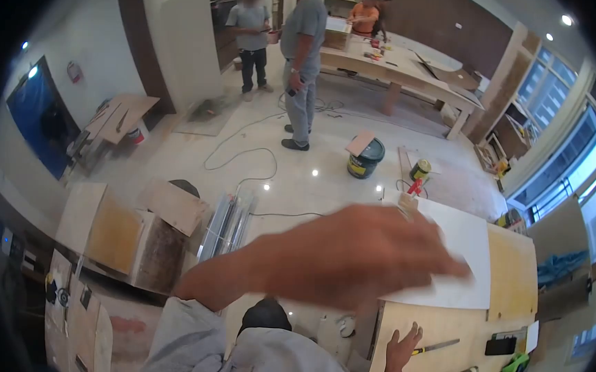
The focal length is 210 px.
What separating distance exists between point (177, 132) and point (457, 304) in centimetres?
276.0

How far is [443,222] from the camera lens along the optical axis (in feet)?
2.266

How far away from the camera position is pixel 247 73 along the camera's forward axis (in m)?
2.209

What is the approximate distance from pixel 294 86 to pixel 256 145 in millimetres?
806

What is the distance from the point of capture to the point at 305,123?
1.803 m

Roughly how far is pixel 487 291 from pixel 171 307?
1115 millimetres

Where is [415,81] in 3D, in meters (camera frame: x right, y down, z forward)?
(1.255, -1.178, 1.843)

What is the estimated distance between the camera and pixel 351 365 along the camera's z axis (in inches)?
40.07

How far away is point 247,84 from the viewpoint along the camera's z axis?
94.64 inches

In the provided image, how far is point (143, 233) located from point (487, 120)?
12.163ft

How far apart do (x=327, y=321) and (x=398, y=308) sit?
0.803 meters

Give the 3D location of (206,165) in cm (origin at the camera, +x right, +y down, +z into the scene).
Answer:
(-83.9, -20.1, 180.4)

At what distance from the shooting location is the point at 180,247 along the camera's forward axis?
1419 millimetres

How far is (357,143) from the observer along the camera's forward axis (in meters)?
1.673

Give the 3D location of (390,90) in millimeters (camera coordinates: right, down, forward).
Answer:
(1060, -1151, 2140)

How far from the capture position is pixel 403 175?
1.913 meters

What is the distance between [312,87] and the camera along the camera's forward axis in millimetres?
1614
